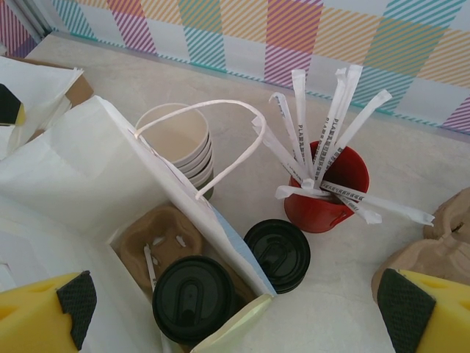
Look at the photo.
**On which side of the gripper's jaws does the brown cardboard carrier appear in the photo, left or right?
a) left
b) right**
a) left

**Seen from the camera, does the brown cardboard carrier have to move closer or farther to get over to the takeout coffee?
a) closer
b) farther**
a) closer

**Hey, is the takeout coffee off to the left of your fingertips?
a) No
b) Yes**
b) Yes

